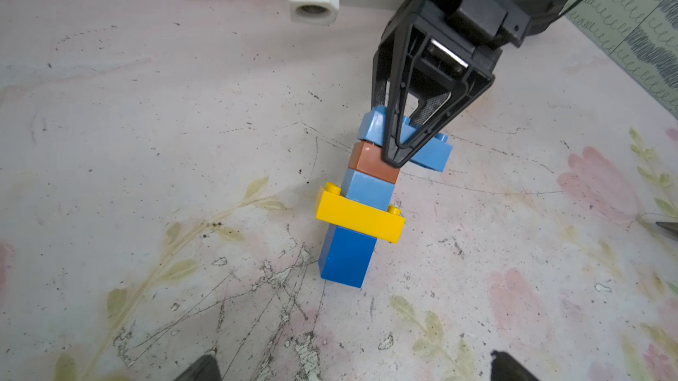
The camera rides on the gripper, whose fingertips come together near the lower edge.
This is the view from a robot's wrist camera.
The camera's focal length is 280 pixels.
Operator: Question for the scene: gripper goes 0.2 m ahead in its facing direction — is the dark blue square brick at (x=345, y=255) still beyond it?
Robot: no
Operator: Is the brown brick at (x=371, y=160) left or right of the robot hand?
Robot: Right, I think.
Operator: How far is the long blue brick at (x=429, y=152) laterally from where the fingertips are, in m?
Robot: Approximately 0.054 m to the right.
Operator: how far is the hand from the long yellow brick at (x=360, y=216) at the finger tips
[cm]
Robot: The fingertips are 11.2 cm from the long yellow brick at (x=360, y=216).
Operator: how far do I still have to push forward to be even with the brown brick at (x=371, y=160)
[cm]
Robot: 12.3 cm forward.
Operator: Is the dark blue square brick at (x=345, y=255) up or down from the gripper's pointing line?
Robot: For pointing at the dark blue square brick at (x=345, y=255), the required vertical shift in gripper coordinates is down.
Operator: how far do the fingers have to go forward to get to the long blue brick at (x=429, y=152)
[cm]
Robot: Still 13.4 cm.
